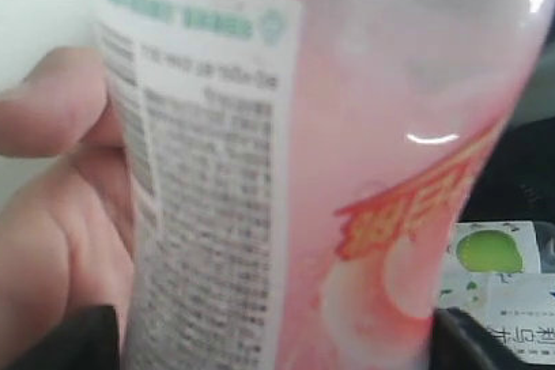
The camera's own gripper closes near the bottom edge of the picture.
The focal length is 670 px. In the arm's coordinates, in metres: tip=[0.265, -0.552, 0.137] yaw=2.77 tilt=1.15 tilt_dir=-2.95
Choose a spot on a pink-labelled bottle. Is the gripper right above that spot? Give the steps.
Pink-labelled bottle: at (289, 222)
Going straight down, the gripper lands: left of the image
Gap right in the image ≈ -0.031 m, after correcting for the viewing angle (in raw pixels, the point is right of the landing spot)
Gap up in the image ≈ 0.021 m
Image right, in the arm's axes = (cos(yaw), sin(yaw)) = (cos(2.77), sin(2.77)) = (-0.932, 0.363)
Image up, in the arm's axes = (-sin(yaw), cos(yaw)) = (-0.363, -0.932)
Move = gap right × image right + gap up × image up = -0.031 × (-0.932, 0.363) + 0.021 × (-0.363, -0.932) = (0.021, -0.031) m
Target = tip + move = (0.265, -0.552) + (0.021, -0.031) = (0.286, -0.583) m
Length of the move = √(0.021² + (-0.031)²) = 0.037 m
Lined up (within 0.02 m)? 0.037 ≥ 0.02, so no
